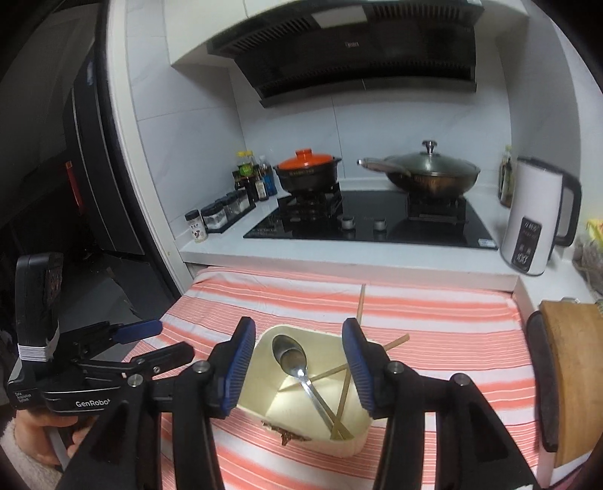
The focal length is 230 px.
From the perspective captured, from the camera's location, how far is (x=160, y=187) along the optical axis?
0.67 metres

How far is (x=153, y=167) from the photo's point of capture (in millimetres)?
626

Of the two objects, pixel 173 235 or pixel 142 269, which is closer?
pixel 173 235

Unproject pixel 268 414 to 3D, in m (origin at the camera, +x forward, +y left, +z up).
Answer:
(0.301, 0.046, -0.238)

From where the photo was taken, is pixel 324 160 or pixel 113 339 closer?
pixel 113 339

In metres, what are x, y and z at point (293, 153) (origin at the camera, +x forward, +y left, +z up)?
(1.006, 0.021, 0.502)

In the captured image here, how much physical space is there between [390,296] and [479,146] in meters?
0.79

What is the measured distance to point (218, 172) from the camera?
92.0cm

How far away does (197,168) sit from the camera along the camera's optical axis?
81.0 centimetres

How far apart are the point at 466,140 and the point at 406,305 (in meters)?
0.77

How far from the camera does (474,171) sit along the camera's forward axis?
47.0cm

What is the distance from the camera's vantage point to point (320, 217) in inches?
29.33

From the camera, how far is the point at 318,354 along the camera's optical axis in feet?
0.99

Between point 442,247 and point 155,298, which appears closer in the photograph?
point 442,247

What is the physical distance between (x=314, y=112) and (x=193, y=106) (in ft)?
1.69

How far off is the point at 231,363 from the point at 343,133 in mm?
1005

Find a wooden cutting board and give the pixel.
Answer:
(576,377)

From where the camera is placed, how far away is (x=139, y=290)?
1088 mm

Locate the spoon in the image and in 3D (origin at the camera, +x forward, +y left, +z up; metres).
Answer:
(290, 356), at (0.301, 0.010, -0.133)
